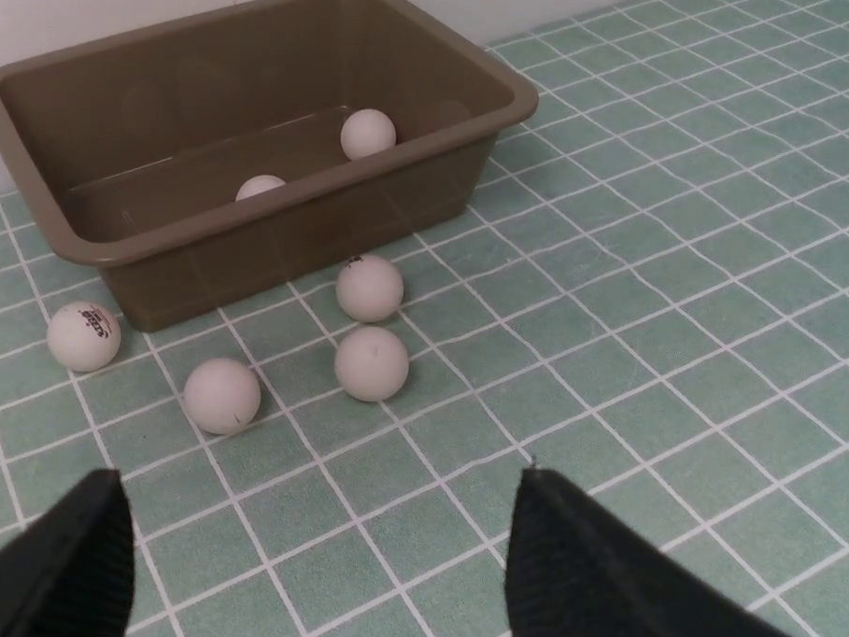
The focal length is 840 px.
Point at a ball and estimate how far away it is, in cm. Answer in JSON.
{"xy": [372, 352], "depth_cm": 43.9}
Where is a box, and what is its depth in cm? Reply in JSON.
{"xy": [144, 117], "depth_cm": 61.7}
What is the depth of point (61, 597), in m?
0.089
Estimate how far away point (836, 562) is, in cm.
38.7
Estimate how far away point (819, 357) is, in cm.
48.1
